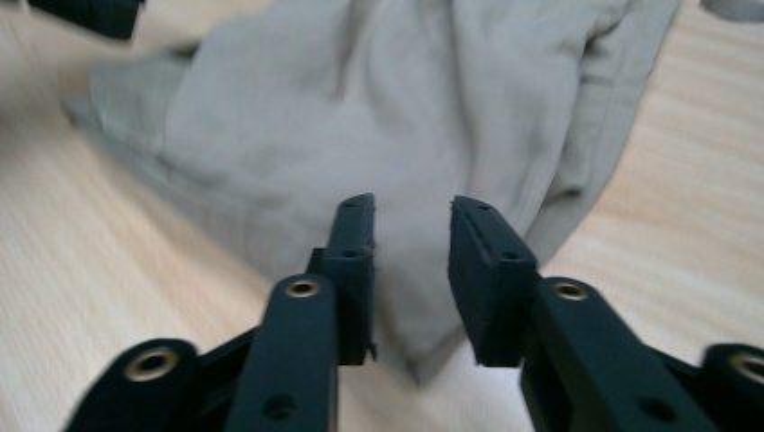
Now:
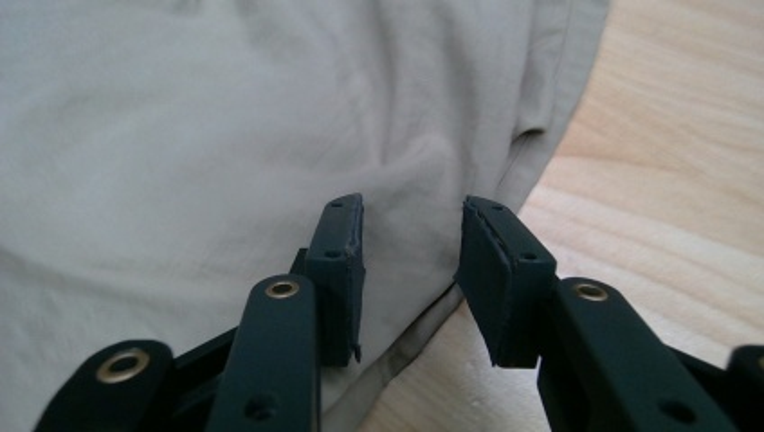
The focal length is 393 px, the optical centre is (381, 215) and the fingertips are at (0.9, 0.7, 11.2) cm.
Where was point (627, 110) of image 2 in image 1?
[650, 186]
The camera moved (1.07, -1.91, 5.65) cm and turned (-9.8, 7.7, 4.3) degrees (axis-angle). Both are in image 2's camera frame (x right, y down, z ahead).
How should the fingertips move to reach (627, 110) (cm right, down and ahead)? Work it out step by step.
Same point in image 1: (650, 186)
Lens distortion: small
With the camera's turn undone = (650, 186) rotated by (9.8, -7.7, -4.3) degrees = (580, 104)
Parallax in x = 580 - 627 = -47 px
Pixels from centre = 580 - 381 = 199 px
Depth = (focal length * move right - pixels from centre * move ahead) / parallax = (393 * 1.07 - 199 * 5.65) / (-47) = (420.51 - 1124.35) / (-47) = -703.84 / (-47) = 15.0 cm
Right of the camera = (x - centre x) * depth / focal length = (627 - 381) * 15.0 / 393 = 9.4 cm
Down from the camera = (y - centre y) * depth / focal length = (110 - 215) * 15.0 / 393 = -4.0 cm
Offset = (right, down, depth) - fingertips = (9.4, -4.0, 15.0) - (0.9, 0.7, 11.2) = (8.5, -4.7, 3.8) cm
Is that point where the fingertips would close? no
